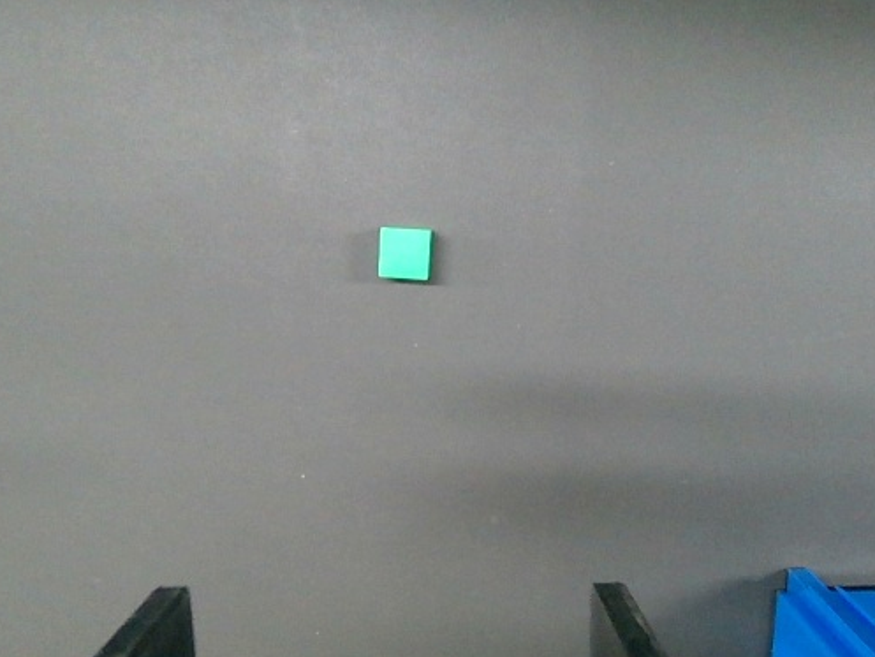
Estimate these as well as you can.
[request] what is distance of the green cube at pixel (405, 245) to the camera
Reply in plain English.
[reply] Looking through the camera, the green cube at pixel (405, 245) is about 0.483 m away.
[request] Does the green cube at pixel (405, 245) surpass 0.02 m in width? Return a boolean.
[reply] True
